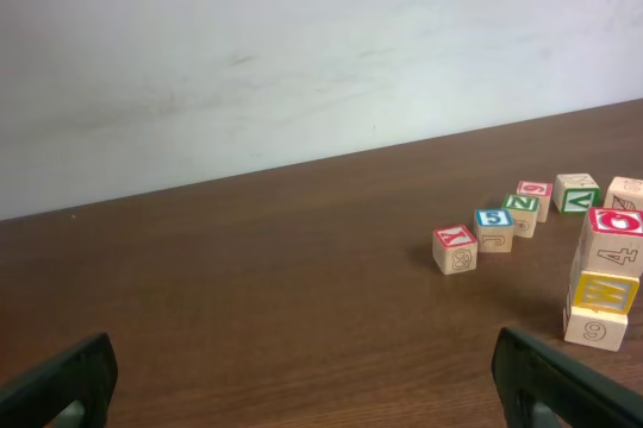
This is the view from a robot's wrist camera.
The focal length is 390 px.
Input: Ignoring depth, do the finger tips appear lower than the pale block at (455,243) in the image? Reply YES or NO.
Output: YES.
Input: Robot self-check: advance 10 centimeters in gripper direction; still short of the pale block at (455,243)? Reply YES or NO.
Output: YES
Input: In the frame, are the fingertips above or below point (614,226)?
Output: In the frame, the fingertips are below point (614,226).
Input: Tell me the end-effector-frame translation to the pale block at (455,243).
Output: The fingertips will meet the pale block at (455,243) after a gripper-frame move of 5.2 inches right, 3.9 inches down and 8.8 inches forward.
